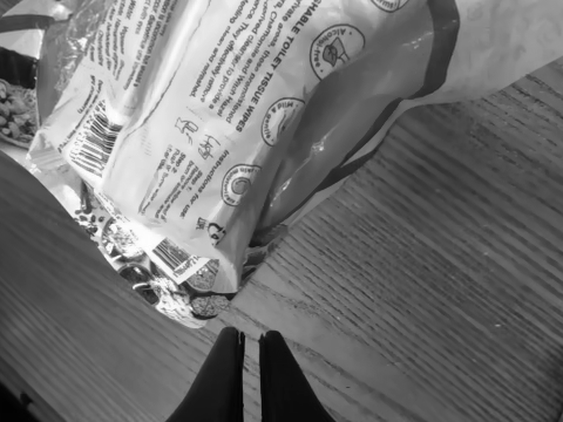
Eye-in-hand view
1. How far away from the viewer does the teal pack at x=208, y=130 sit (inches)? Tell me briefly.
Around 3.9 in.
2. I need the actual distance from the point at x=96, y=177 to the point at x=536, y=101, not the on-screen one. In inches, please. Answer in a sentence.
It's about 5.5 in.
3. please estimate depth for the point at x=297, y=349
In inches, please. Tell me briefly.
Estimated at 6.7 in.
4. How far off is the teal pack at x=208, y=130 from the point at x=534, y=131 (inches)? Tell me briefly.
About 4.0 in apart.
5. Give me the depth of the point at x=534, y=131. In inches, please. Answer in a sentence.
I'd say 4.8 in.
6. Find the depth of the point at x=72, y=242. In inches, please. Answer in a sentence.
That's 8.0 in.
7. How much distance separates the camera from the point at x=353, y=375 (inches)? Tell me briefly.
Looks like 6.4 in.
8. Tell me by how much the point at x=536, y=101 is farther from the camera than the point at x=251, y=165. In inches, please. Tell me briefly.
Looks like 0.9 in.
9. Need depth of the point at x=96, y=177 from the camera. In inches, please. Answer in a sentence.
I'd say 4.6 in.
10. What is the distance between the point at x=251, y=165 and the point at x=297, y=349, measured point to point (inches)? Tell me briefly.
Roughly 4.0 in.
